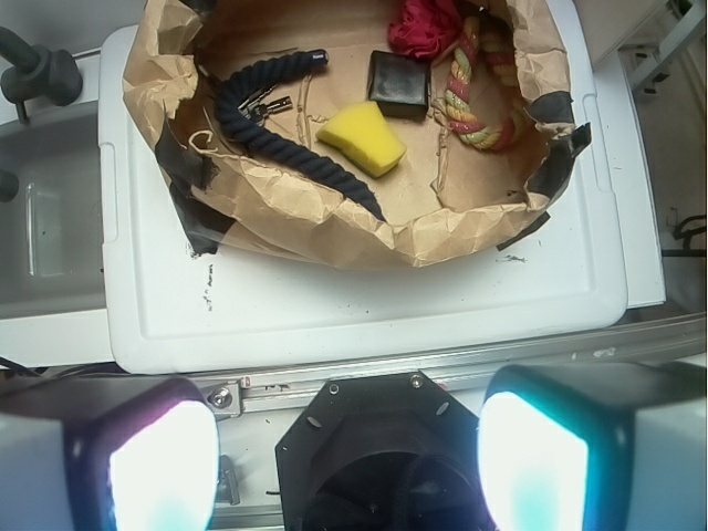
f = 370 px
Prompt: Give me the depth of point [488, 82]. (Unit: mm)
Response: approx. 273mm

Prompt: What distance is point [189, 246] from the camera at? (Unit: mm)
Response: approx. 288mm

Prompt: Can you tell how far point [548, 85] is from the camera? (Unit: mm)
Response: approx. 183mm

Prompt: Give the depth of point [272, 403] relative to the camera. (Unit: mm)
Response: approx. 283mm

Prompt: Taking 210mm as the threshold, is point [554, 321] beyond it from the camera? Write 1 for yes and 0 for no.
Response: 1

Prompt: If you stretched a string from point [86, 118] straight to point [272, 403], how long would it be? (Unit: mm)
Response: approx. 300mm

Prompt: What's the camera depth reading for point [86, 118]? (Unit: mm)
Response: approx. 313mm

